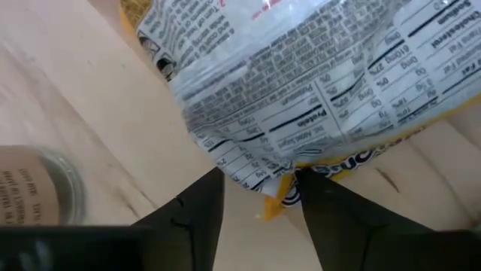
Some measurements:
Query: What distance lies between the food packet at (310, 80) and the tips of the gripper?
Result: 56 mm
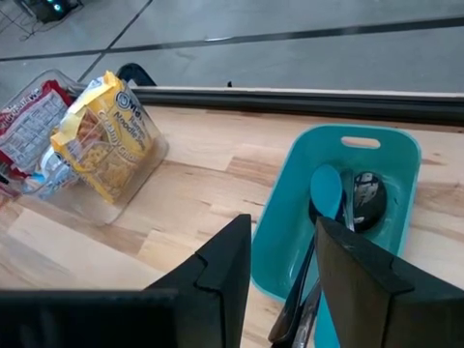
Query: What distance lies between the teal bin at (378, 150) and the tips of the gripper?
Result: 196 mm
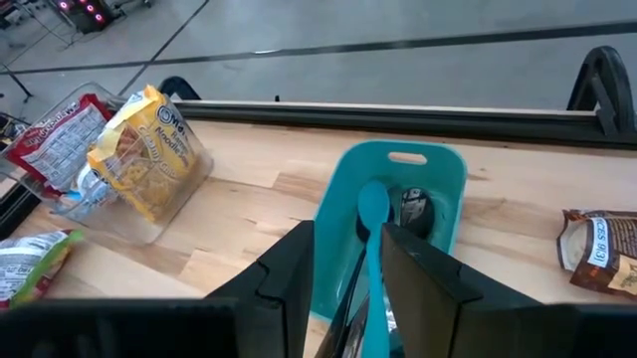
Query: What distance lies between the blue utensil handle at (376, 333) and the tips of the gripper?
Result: 107 mm
